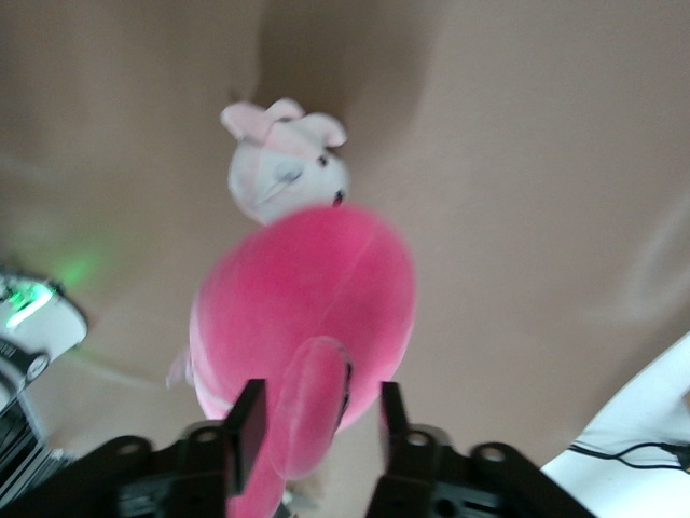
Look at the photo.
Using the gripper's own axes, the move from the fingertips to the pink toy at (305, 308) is 1.0 centimetres left, 3.7 centimetres up and 4.1 centimetres forward.
